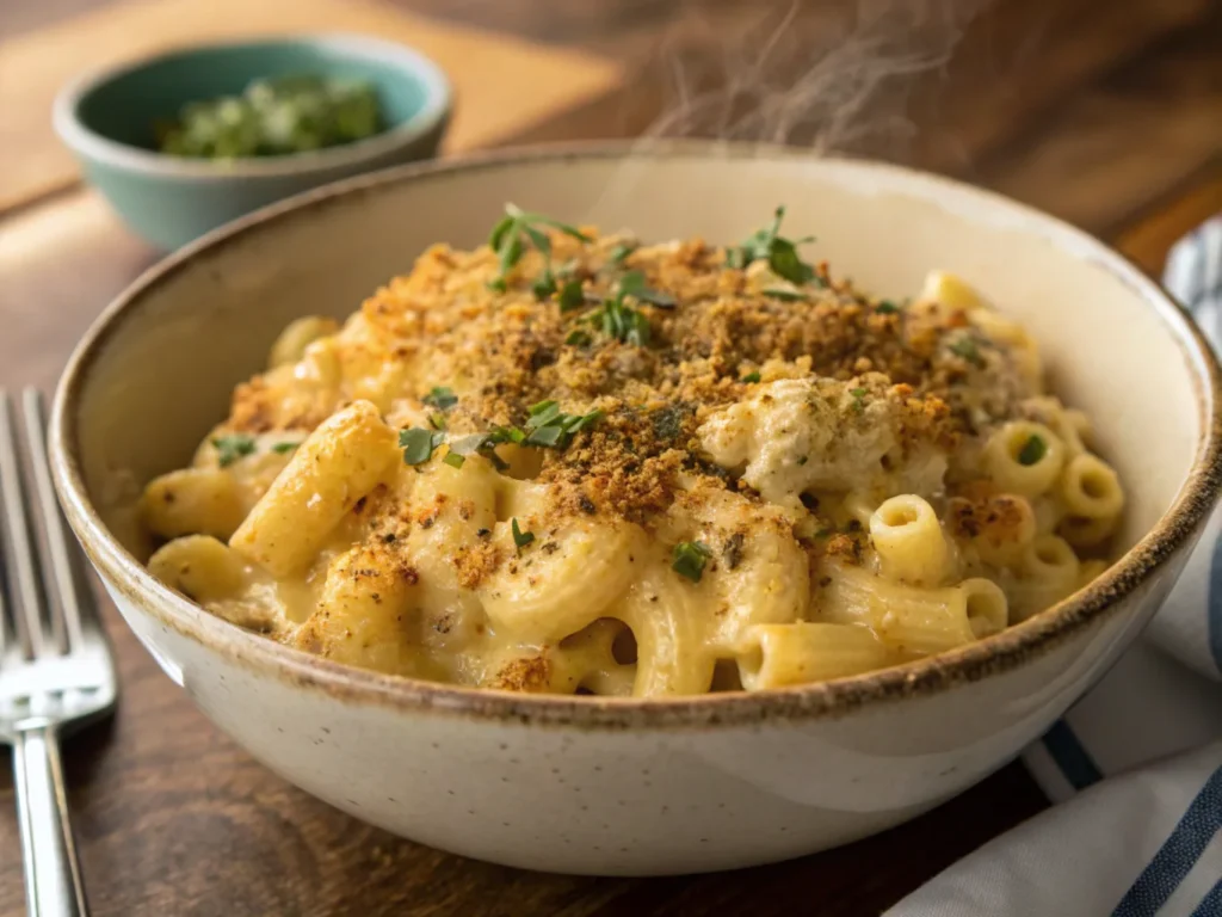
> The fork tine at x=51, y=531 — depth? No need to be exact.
approx. 13 inches
